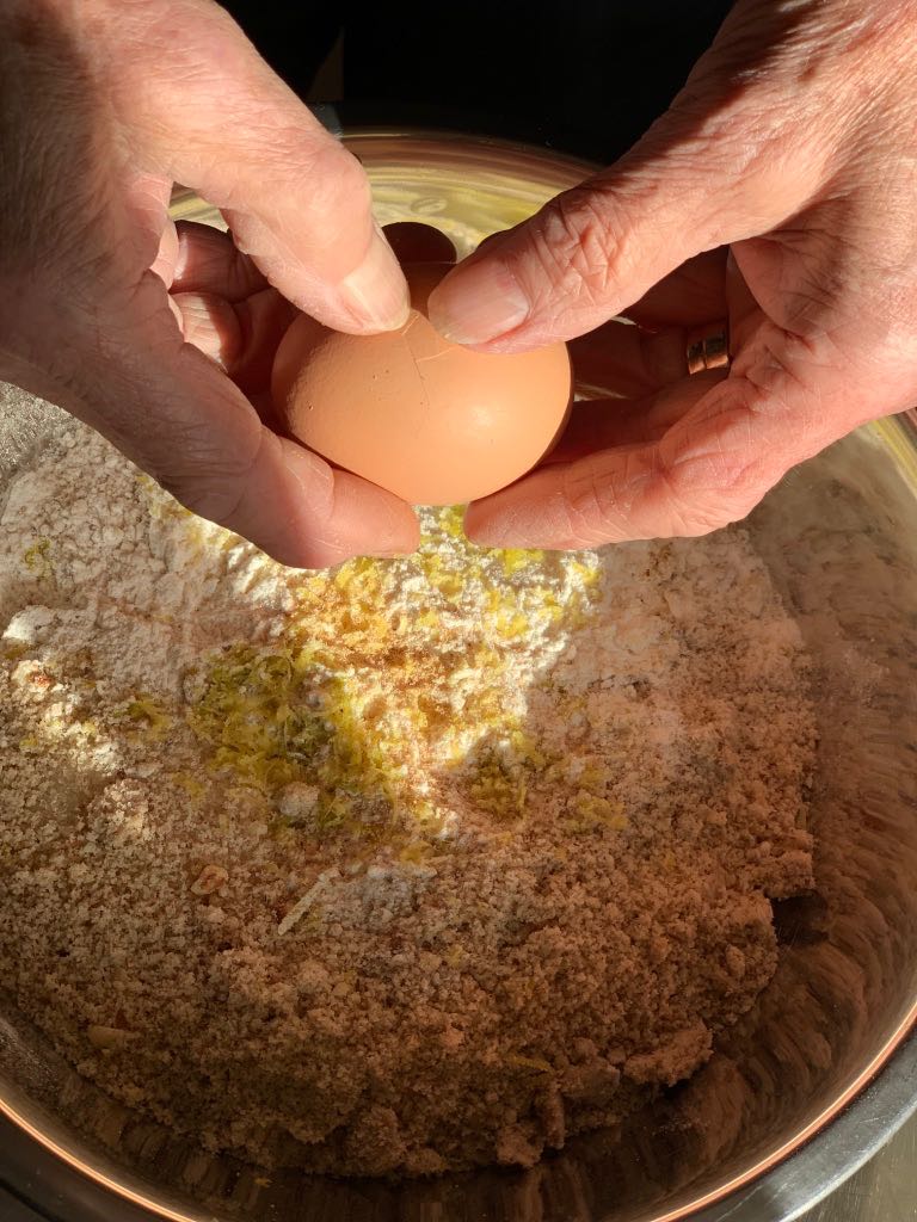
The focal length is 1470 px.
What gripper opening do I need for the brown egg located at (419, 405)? ~1.8 in
